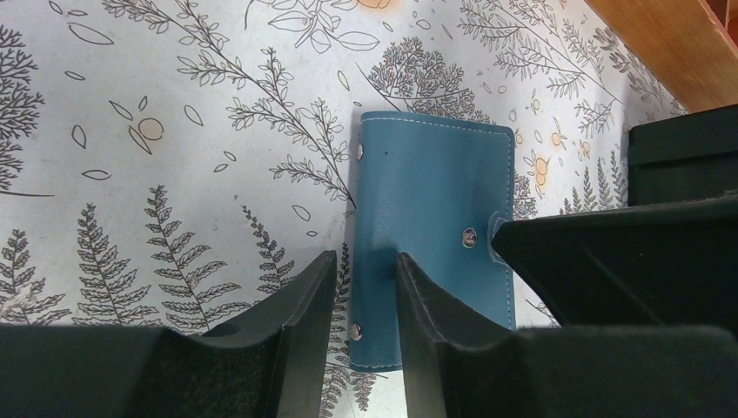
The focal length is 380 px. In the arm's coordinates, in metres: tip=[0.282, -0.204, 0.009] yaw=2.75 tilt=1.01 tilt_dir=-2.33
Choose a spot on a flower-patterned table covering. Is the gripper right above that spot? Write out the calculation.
Flower-patterned table covering: at (183, 104)
Spot straight below the gripper: (365, 260)
Offset right in the image ≈ -0.066 m
Offset up in the image ≈ 0.054 m
Image right, in the arm's axes = (cos(yaw), sin(yaw)) = (cos(2.75), sin(2.75)) = (-0.924, 0.382)
Image up, in the arm's axes = (-sin(yaw), cos(yaw)) = (-0.382, -0.924)
Move = offset right × image right + offset up × image up = -0.066 × (-0.924, 0.382) + 0.054 × (-0.382, -0.924) = (0.040, -0.075) m
Target = tip + move = (0.282, -0.204) + (0.040, -0.075) = (0.322, -0.279) m
Distance to move = √(0.040² + (-0.075)²) = 0.085 m
Lined up (within 0.02 m)? 0.085 ≥ 0.02, so no
